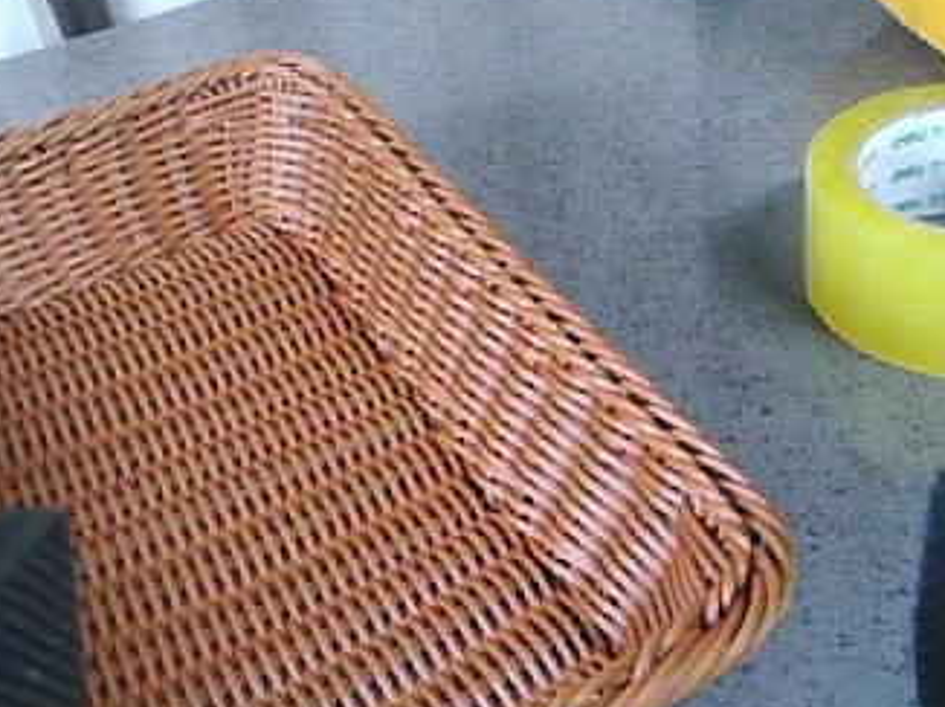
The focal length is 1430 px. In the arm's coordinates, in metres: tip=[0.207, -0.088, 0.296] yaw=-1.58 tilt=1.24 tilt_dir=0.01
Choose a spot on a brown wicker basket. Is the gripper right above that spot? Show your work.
Brown wicker basket: at (407, 549)
Spot straight below the gripper: below the image
Offset right in the image: about -0.042 m
Offset up in the image: about 0.188 m
Image right, in the arm's axes = (cos(yaw), sin(yaw)) = (cos(-1.58), sin(-1.58)) = (-0.009, -1.000)
Image up, in the arm's axes = (-sin(yaw), cos(yaw)) = (1.000, -0.009)
Move = offset right * image right + offset up * image up = -0.042 * (-0.009, -1.000) + 0.188 * (1.000, -0.009) = (0.188, 0.040) m
Target = tip + move = (0.207, -0.088) + (0.188, 0.040) = (0.395, -0.048) m
Distance to move = sqrt(0.188^2 + 0.040^2) = 0.192 m
Lined up (within 0.02 m)? 0.192 >= 0.02, so no
